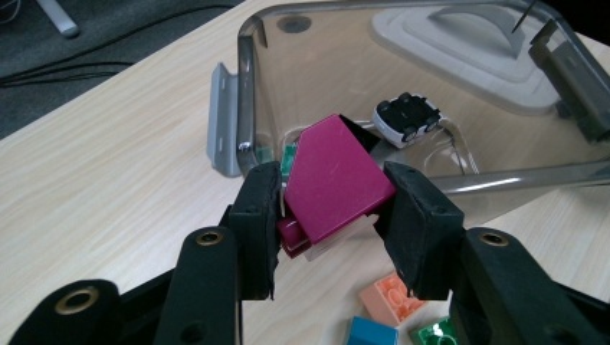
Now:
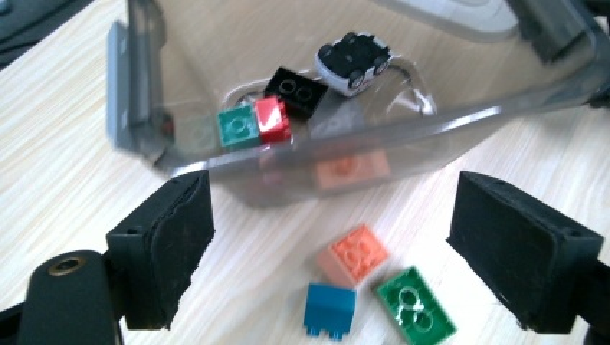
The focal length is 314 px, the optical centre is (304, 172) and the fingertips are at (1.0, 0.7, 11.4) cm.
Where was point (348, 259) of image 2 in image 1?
[391, 298]
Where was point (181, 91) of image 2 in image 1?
[262, 123]
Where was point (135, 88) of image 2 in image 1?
[241, 119]
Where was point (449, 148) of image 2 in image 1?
[488, 207]
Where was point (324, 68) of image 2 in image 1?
[382, 121]
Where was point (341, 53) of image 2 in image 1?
[397, 110]
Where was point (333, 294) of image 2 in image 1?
[376, 329]
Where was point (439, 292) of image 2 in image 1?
out of view
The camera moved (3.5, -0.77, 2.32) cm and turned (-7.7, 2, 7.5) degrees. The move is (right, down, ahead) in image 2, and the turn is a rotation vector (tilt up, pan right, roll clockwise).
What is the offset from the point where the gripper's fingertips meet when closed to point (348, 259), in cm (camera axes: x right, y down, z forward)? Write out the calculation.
Match in image 1: (391, 298)
Lens distortion: small
With the camera's turn undone = (391, 298) rotated by (7.7, -2, -7.5) degrees = (388, 240)
Parallax in x = 388 − 348 = 40 px
Pixels from centre = 388 − 304 = 84 px
Depth = (focal length × move right − pixels from centre × move ahead) / parallax = (314 × 3.5 − 84 × 2.32) / 40 = (1099 − 194.88) / 40 = 904.12 / 40 = 22.6 cm
Right of the camera = (x − centre x) × depth / focal length = (348 − 304) × 22.6 / 314 = 3.2 cm
Down from the camera = (y − centre y) × depth / focal length = (259 − 172) × 22.6 / 314 = 6.3 cm
From the fingertips = (right, down, depth) − fingertips = (3.2, 6.3, 22.6) − (1.0, 0.7, 11.4) = (2.2, 5.6, 11.2) cm
Between the fingers? no
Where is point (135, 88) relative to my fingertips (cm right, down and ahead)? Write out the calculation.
Match in image 1: (241, 119)
Lens distortion: small
With the camera's turn undone = (241, 119) rotated by (7.7, -2, -7.5) degrees = (218, 84)
Parallax in x = 218 − 135 = 83 px
Pixels from centre = 218 − 304 = -86 px
Depth = (focal length × move right − pixels from centre × move ahead) / parallax = (314 × 3.5 − (-86) × 2.32) / 83 = (1099 − (-199.52)) / 83 = 1298.52 / 83 = 15.6 cm
Right of the camera = (x − centre x) × depth / focal length = (135 − 304) × 15.6 / 314 = -8.4 cm
Down from the camera = (y − centre y) × depth / focal length = (88 − 172) × 15.6 / 314 = -4.2 cm
From the fingertips = (right, down, depth) − fingertips = (-8.4, -4.2, 15.6) − (1.0, 0.7, 11.4) = (-9.4, -4.9, 4.2) cm
Between the fingers? no
